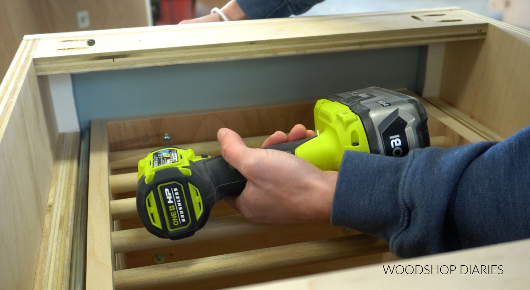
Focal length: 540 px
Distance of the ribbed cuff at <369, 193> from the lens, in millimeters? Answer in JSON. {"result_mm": 416}
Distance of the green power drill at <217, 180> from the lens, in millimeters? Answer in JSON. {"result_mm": 487}
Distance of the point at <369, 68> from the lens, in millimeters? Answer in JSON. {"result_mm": 687}
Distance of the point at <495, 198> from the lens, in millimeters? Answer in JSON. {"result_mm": 380}
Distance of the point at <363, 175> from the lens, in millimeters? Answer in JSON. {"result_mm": 419}
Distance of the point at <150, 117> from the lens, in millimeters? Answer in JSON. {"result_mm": 639}
